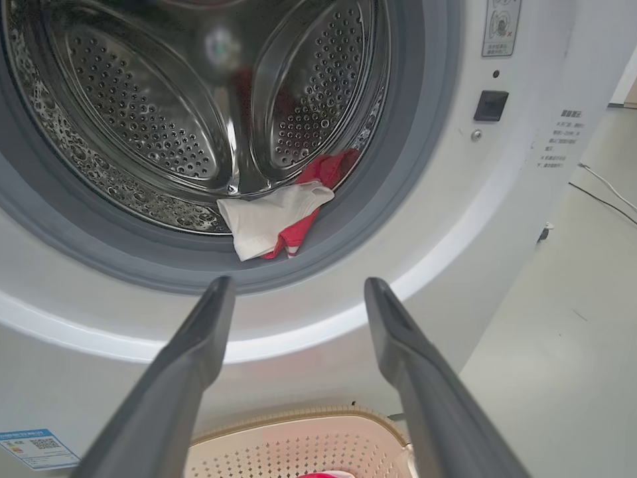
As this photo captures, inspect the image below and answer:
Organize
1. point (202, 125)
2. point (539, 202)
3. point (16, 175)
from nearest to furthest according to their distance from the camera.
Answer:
point (16, 175) < point (539, 202) < point (202, 125)

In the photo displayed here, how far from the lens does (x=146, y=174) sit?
0.546m

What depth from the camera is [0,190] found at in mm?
205

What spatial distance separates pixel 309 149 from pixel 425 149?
361mm

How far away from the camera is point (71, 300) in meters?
0.264

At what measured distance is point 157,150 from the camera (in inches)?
21.17

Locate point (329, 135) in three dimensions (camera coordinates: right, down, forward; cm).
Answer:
(2.0, -18.6, 59.0)

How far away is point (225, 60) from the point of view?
1.567 ft

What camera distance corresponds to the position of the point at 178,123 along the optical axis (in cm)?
52.1

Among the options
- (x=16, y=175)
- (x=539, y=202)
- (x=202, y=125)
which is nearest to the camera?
(x=16, y=175)

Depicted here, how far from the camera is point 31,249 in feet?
0.772

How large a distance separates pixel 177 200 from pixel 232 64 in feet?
0.773

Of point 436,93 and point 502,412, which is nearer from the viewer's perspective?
point 436,93

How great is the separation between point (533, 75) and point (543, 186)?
92 millimetres

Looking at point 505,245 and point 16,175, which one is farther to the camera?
point 505,245

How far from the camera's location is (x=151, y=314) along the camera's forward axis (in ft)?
0.964

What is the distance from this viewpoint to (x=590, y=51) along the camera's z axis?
226 mm

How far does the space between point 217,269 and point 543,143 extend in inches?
11.41

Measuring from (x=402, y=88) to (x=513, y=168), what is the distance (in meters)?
0.114

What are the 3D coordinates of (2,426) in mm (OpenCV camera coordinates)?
(-329, 195, 301)

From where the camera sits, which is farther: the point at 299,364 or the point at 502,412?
the point at 502,412

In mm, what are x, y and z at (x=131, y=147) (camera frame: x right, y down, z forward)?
(-309, -151, 526)

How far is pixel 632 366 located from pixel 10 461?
1.047m
